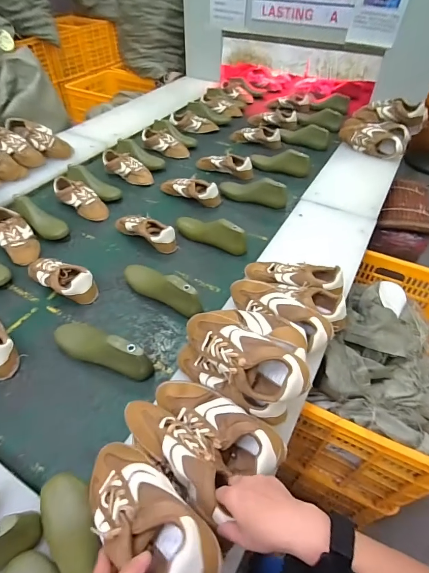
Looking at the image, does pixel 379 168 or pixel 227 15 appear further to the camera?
pixel 227 15

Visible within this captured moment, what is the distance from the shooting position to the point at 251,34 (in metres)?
1.753

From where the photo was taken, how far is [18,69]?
53.79 inches

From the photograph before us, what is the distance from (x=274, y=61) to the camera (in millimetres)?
1801

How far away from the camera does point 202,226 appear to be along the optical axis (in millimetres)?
966

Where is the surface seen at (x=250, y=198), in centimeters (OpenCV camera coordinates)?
(12.5, -30.3, 113.9)

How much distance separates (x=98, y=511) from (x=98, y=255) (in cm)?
68.7

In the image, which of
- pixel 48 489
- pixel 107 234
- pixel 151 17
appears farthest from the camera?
pixel 151 17

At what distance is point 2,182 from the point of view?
113.2 cm

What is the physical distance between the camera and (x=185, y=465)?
43.9cm

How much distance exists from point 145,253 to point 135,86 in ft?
5.566

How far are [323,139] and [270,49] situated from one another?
75.0 centimetres

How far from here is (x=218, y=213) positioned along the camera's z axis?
110.1 cm

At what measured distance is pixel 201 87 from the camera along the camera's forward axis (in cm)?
181.9

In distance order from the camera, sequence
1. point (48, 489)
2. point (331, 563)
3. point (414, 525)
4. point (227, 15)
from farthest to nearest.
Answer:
point (227, 15) → point (414, 525) → point (48, 489) → point (331, 563)

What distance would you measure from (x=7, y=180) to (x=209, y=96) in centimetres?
110.3

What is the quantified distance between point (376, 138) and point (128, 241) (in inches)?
39.95

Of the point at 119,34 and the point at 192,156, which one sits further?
the point at 119,34

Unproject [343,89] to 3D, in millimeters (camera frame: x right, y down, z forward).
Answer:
(718, -1090, 1839)

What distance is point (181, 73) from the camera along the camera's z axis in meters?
2.131

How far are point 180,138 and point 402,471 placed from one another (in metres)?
1.404

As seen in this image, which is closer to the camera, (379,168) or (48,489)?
(48,489)

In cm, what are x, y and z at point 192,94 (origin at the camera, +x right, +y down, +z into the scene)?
(-11.4, -101.2, 175.3)
